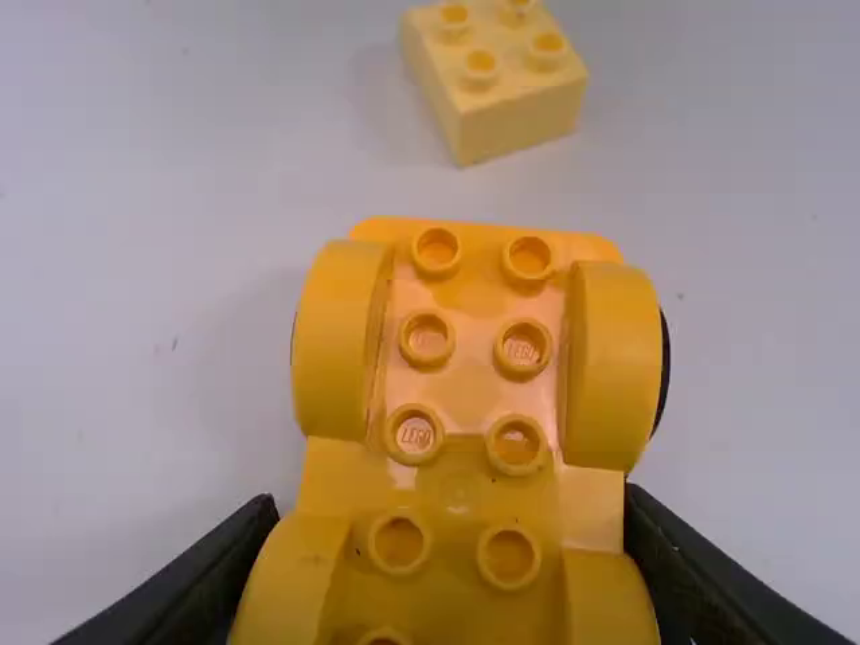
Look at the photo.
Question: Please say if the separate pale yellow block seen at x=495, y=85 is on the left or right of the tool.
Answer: right

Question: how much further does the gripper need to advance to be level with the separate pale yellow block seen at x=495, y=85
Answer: 0.057 m

